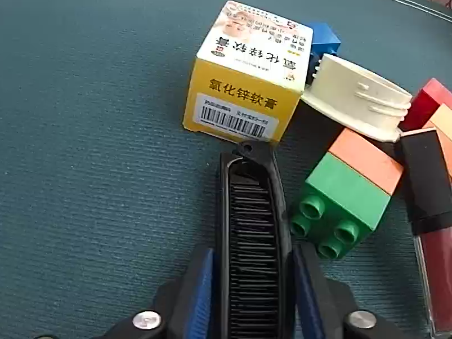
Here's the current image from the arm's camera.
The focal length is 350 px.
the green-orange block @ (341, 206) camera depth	12.0 cm
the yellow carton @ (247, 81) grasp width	4.2 cm
